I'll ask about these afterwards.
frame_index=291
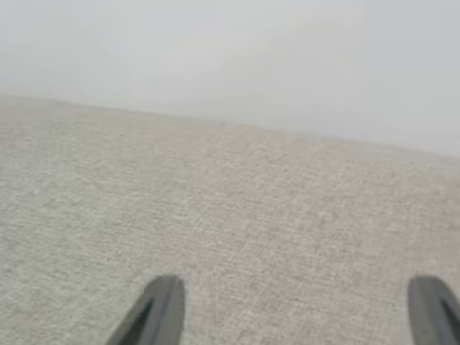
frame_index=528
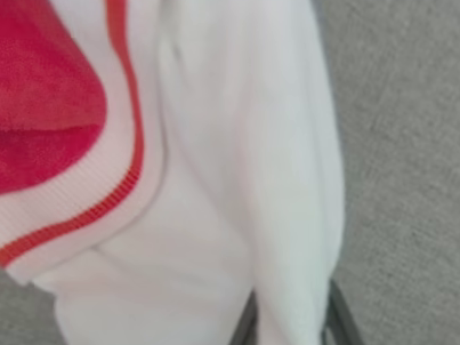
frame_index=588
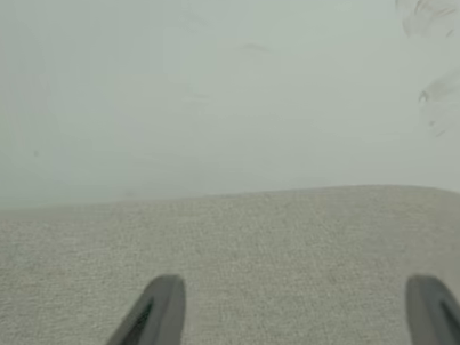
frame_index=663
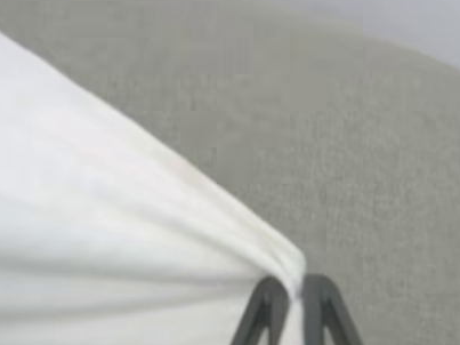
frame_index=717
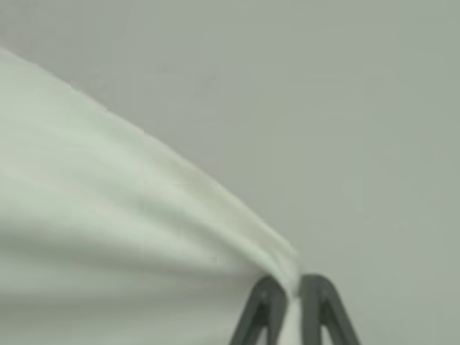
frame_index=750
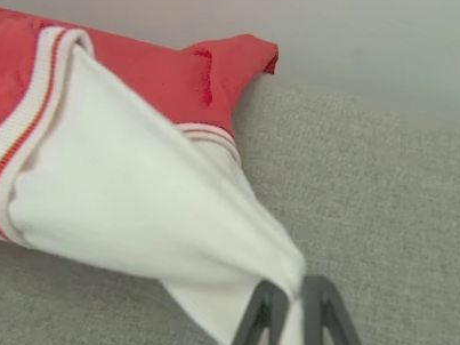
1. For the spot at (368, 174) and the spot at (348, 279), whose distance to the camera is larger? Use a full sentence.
Of the spot at (368, 174) and the spot at (348, 279), the camera is farther from the spot at (368, 174).
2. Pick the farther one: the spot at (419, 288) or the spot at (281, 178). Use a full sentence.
Of the spot at (419, 288) and the spot at (281, 178), the more remote from the camera is the spot at (281, 178).
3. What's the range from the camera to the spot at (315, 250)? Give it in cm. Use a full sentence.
The image puts the spot at (315, 250) at a depth of 23.2 centimeters.
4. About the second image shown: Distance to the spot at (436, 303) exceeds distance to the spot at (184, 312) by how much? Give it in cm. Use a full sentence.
Behind the spot at (184, 312), at a greater camera distance, sits the spot at (436, 303), by 4.2 centimeters.
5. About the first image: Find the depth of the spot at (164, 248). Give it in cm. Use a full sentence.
Measured from the camera, the spot at (164, 248) is 22.5 centimeters away.
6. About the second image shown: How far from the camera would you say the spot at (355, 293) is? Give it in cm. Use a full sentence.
From the look of it, the spot at (355, 293) is 16.4 centimeters from the camera.
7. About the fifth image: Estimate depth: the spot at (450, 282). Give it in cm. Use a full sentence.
The camera is separated from the spot at (450, 282) by 32.2 centimeters.
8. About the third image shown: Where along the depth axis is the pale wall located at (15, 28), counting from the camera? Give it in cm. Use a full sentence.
The camera sees the pale wall located at (15, 28) at a depth of 56.3 centimeters.
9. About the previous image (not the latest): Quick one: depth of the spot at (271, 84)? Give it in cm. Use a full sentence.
The spot at (271, 84) lies at roughly 31.0 centimeters from the camera.
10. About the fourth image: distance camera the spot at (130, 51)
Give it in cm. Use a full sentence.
The distance from the camera to the spot at (130, 51) is 34.4 centimeters.
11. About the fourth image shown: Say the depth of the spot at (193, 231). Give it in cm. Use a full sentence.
The camera sees the spot at (193, 231) at a depth of 11.5 centimeters.
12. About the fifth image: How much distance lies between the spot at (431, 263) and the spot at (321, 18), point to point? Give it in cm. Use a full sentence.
Between the spot at (431, 263) and the spot at (321, 18), the distance is 15.3 centimeters.
